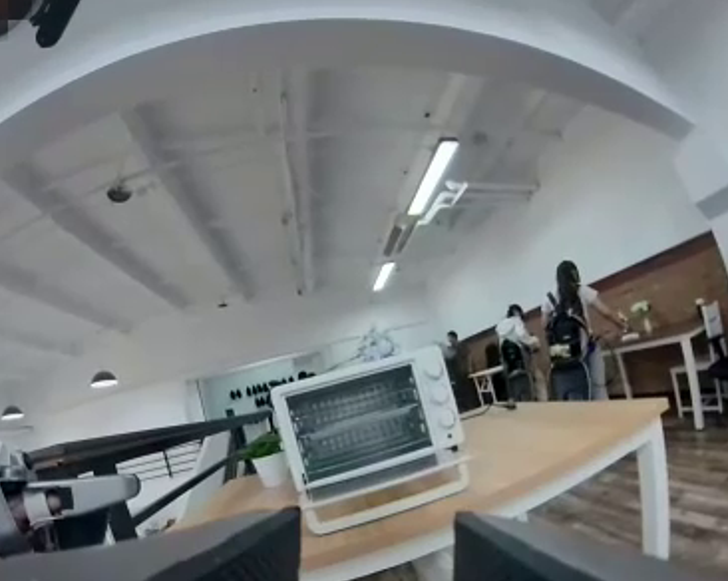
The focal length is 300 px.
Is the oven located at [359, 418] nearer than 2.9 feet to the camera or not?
yep
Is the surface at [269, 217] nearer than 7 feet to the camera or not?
nope
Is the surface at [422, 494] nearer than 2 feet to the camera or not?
yep
